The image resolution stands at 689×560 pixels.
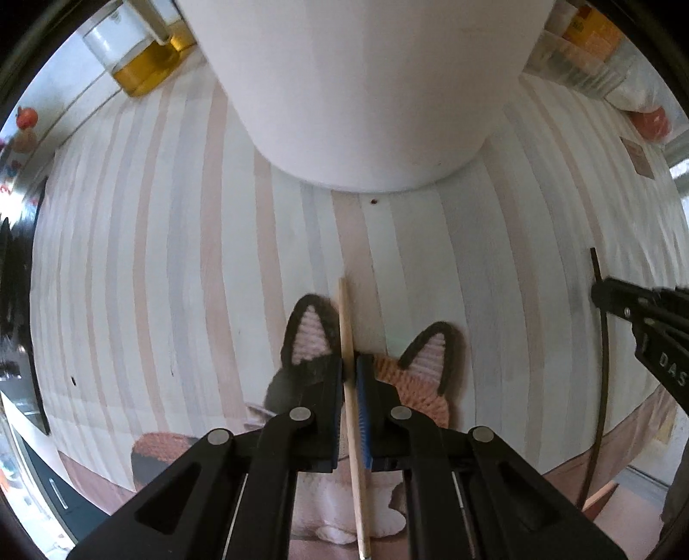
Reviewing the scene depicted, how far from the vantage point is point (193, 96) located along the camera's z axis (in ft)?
0.526

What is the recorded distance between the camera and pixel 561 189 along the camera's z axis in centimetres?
14.7

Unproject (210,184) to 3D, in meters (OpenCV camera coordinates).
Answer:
(-0.094, -0.074, 0.153)

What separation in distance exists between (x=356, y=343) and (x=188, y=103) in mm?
250

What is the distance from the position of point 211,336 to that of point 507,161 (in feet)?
0.779

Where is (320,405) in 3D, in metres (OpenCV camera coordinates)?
(-0.009, 0.038, 0.082)

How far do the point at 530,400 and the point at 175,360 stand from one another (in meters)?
0.246

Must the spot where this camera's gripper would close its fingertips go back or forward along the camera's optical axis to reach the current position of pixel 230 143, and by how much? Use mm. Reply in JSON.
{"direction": "forward", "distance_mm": 24}

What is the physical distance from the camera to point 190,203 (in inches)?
6.02

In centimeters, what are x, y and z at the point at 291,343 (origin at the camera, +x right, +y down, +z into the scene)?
(-3.1, 2.9, 14.4)

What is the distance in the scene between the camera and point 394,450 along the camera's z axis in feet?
0.209

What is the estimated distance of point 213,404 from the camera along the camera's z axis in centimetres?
14.4

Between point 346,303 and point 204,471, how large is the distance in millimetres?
110

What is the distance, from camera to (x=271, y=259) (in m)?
0.148

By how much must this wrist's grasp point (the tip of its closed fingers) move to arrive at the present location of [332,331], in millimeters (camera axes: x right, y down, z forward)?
(-8, -14, 11)

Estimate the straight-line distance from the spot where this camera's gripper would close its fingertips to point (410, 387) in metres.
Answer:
0.042

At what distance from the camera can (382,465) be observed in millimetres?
62

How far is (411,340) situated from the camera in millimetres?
143

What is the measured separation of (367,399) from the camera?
3.42 inches

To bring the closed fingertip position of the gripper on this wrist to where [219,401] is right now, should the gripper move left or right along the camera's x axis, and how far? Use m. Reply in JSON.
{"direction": "left", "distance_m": 0.081}

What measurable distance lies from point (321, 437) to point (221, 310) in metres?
0.110

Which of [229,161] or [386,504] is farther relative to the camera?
[229,161]

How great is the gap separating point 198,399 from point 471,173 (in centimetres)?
23.6
